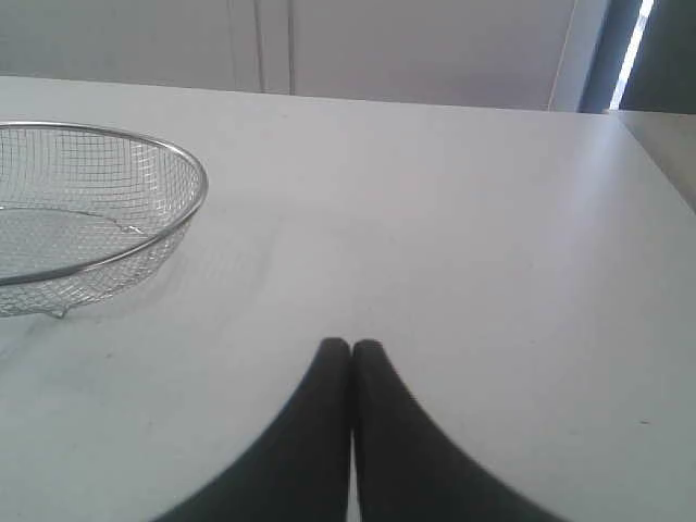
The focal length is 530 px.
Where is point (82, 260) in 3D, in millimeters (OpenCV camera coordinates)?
(-201, 18, 410)

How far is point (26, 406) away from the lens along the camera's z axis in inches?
11.94

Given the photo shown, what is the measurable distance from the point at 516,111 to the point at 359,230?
369mm

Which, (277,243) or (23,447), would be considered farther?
(277,243)

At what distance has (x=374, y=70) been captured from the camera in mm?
1018

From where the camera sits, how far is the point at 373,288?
1.311 ft

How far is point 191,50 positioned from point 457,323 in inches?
34.30

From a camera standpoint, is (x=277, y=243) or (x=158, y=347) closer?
(x=158, y=347)

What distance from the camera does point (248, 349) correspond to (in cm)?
34.3

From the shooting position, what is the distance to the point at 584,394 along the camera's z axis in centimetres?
32.7

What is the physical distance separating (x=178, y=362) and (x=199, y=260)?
0.339 ft

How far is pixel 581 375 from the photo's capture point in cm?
33.9

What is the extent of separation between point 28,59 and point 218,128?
0.707 meters

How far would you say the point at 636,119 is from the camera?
707 millimetres

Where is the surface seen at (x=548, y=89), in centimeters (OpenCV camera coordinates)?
(37.4, -27.4, 100.3)

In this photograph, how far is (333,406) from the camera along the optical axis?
0.088m

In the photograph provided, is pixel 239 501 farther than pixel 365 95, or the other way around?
pixel 365 95
